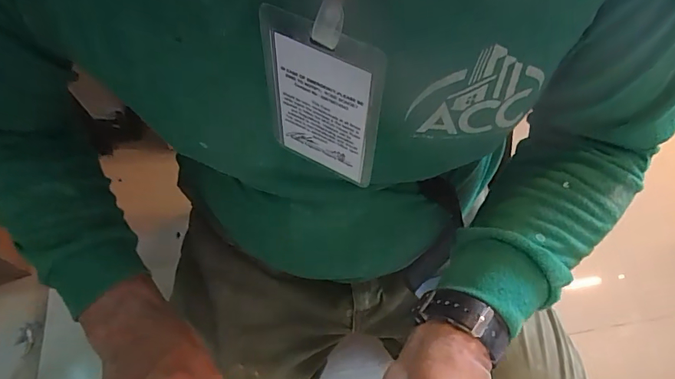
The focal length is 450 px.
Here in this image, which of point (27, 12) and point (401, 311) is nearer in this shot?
point (27, 12)

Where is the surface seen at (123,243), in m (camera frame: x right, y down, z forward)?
(-0.186, 0.047, 0.389)

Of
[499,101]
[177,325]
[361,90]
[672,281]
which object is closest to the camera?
[361,90]

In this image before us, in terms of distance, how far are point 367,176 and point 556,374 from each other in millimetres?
355

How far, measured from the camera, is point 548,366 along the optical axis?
1.518ft

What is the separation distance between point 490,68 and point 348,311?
1.050 feet

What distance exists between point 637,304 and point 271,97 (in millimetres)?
987

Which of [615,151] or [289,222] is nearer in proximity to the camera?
[615,151]

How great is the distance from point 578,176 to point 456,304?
13.4 cm

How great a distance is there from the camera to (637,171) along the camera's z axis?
32.1 cm

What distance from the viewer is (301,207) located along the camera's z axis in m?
0.37

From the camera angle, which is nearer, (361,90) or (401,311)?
(361,90)

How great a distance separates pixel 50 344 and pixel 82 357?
57 mm

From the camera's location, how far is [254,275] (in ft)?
1.57

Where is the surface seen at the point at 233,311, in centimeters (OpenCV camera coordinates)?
(-10.7, 12.7, 45.9)

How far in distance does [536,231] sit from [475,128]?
87 mm

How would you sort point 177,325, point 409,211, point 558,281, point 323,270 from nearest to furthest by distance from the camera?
point 558,281 < point 177,325 < point 409,211 < point 323,270

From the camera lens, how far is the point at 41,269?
35.5 cm

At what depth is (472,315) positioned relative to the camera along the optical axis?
269 mm

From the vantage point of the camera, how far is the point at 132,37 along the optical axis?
0.23 m

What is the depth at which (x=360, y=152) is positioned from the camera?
0.25 meters

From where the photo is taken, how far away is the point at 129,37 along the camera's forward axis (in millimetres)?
232

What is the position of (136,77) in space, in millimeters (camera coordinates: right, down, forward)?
(-114, -64, 257)
